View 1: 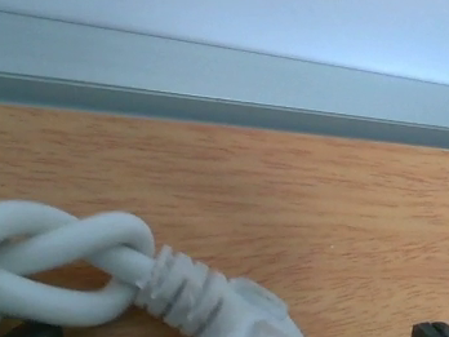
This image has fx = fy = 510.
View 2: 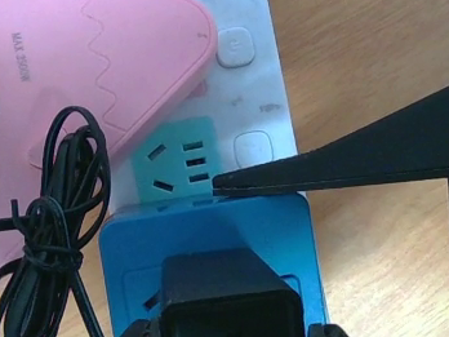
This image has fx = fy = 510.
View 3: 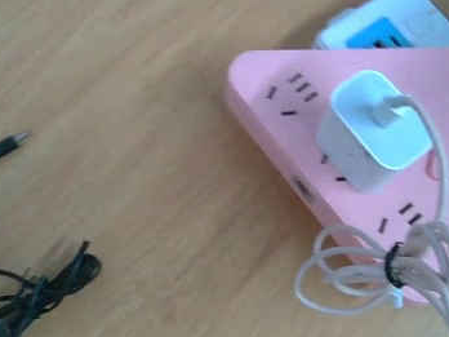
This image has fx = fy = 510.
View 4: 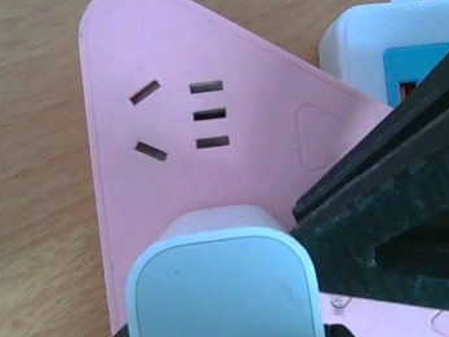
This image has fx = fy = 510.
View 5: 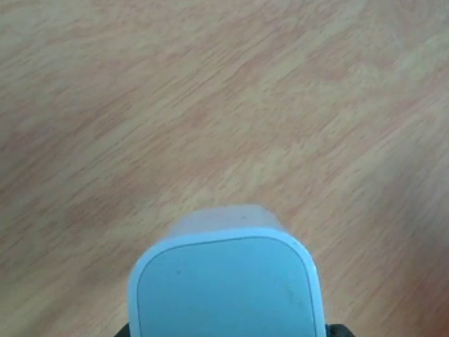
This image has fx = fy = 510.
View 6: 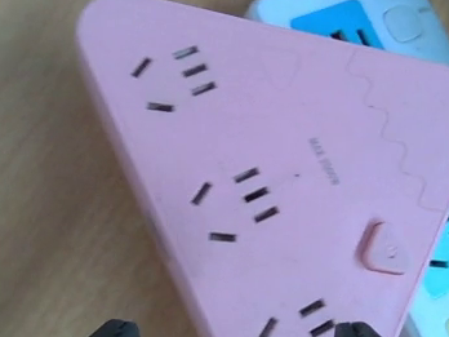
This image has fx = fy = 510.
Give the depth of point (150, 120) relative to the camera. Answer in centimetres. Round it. 15
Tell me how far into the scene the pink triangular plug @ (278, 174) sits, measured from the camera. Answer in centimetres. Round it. 15
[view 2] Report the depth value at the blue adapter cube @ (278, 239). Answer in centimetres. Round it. 14
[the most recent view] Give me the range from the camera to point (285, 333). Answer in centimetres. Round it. 14
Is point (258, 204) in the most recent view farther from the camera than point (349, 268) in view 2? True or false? False
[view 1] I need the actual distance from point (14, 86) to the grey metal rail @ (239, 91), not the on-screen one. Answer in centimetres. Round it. 6
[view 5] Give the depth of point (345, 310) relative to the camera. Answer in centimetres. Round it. 18
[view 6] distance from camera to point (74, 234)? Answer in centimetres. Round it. 19
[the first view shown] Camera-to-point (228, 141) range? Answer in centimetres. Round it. 14
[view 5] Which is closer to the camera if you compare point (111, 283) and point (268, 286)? point (268, 286)
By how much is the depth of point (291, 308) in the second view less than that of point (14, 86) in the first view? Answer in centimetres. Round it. 4
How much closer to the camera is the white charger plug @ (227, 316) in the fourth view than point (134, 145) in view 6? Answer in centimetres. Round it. 7
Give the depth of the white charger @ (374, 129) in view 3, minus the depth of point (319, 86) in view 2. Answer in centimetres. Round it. -4
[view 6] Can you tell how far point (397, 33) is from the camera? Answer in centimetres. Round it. 20
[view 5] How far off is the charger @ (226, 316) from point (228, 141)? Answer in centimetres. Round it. 10
